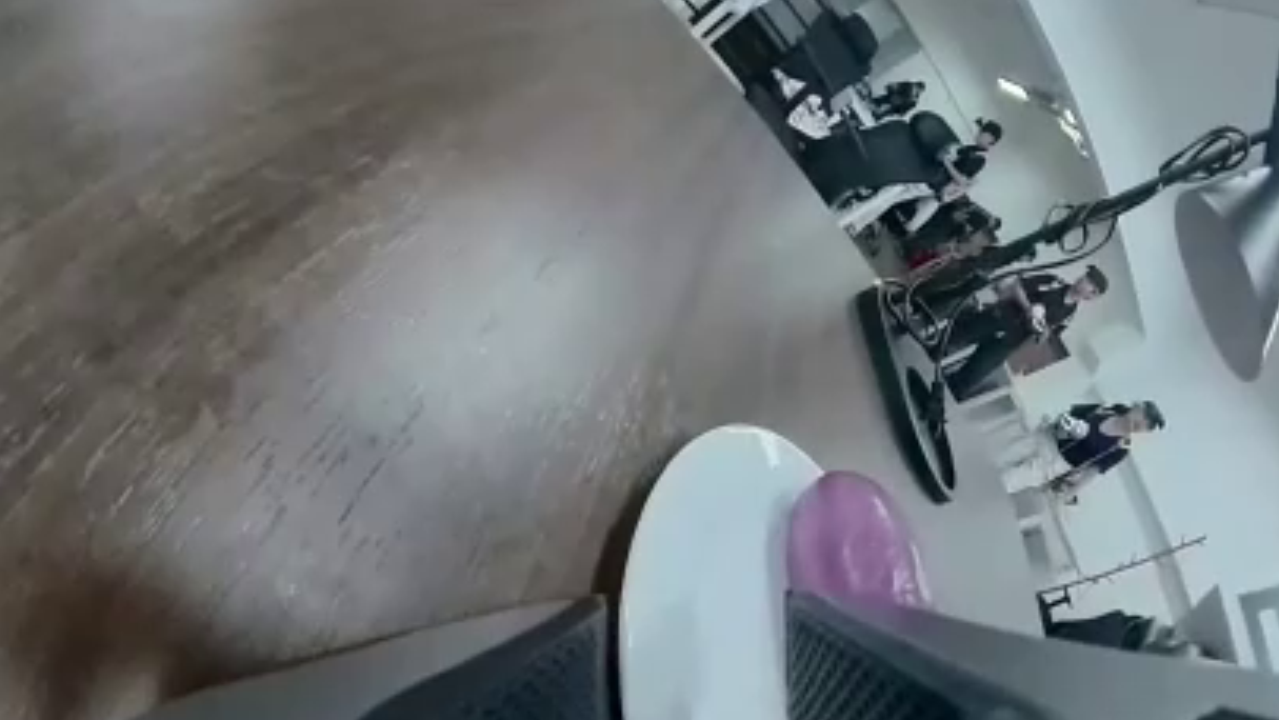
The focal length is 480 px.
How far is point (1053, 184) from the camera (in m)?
3.735
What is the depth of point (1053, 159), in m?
3.608
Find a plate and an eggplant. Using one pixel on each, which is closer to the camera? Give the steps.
Plate: at (712, 664), depth ≈ 10.7 cm
Eggplant: at (857, 538), depth ≈ 13.5 cm
Depths: 10.7 < 13.5
Answer: plate
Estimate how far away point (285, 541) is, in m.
0.066
